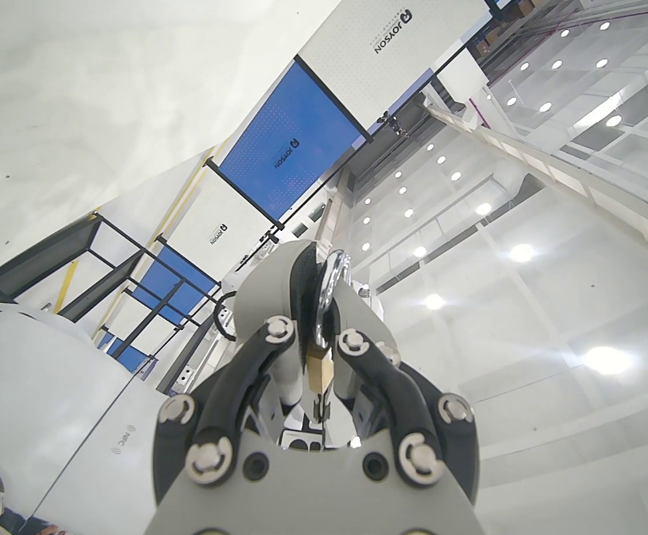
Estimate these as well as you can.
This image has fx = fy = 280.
Give me the depth of the surface at <355, 241>. Report lengths in centimeters.

1167 cm.

Distance from camera to the surface at <553, 23> minus distance to the surface at <511, 492>: what is it (centimeters)?

361 cm.

How far from the camera would you say the surface at <617, 75> is (centimeters)?

756 cm.

